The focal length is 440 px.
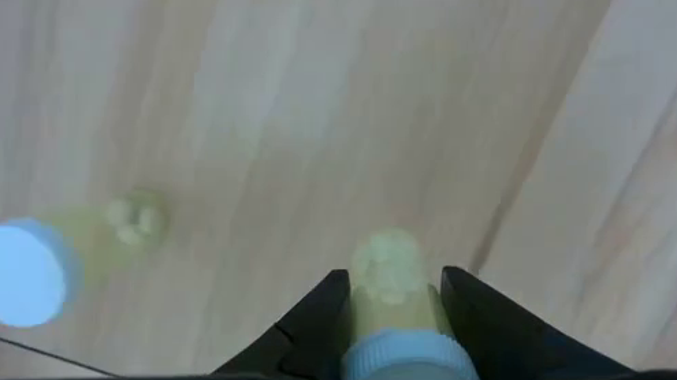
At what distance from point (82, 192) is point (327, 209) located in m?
0.090

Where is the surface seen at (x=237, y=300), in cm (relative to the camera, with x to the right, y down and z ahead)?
(-3.9, 4.2, 17.0)

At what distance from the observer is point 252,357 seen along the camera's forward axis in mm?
64

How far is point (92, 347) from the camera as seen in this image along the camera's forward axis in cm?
17.7

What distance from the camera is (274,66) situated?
0.502 ft

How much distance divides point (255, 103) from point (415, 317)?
4.01 inches

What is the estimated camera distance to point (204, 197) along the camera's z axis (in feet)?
0.534

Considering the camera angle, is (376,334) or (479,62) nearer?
(376,334)

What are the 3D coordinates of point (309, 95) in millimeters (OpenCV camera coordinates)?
(-10, -32, 154)

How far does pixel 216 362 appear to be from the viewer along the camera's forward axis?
0.176 meters

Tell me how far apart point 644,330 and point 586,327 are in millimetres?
29

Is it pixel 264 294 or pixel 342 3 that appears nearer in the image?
pixel 342 3

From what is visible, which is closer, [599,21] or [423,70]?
[423,70]

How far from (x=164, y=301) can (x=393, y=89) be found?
0.385 ft

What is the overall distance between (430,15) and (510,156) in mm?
81

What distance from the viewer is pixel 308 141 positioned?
0.157 meters

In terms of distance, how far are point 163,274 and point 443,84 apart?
124 millimetres

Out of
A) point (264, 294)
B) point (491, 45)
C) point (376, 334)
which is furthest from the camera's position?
point (264, 294)

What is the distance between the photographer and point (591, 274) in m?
0.205

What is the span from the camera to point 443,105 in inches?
6.00

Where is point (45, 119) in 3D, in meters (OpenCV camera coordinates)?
(-0.104, -0.025, 0.160)

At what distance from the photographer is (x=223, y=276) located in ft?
0.552

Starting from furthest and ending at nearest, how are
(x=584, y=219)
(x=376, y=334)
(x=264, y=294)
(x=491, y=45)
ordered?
(x=584, y=219) → (x=264, y=294) → (x=491, y=45) → (x=376, y=334)
